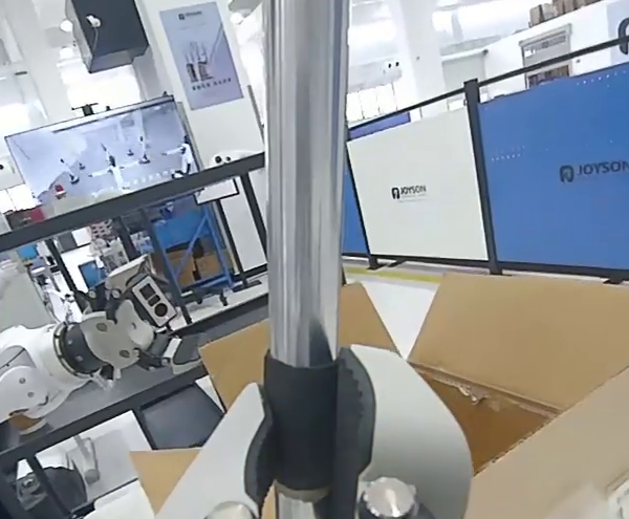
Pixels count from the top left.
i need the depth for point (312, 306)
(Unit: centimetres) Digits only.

10.6

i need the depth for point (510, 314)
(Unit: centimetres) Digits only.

52.1

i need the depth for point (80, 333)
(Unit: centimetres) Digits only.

56.7

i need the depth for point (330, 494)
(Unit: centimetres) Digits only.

11.5

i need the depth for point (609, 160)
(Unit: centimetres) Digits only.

218.0

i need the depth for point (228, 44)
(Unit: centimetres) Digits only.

387.6

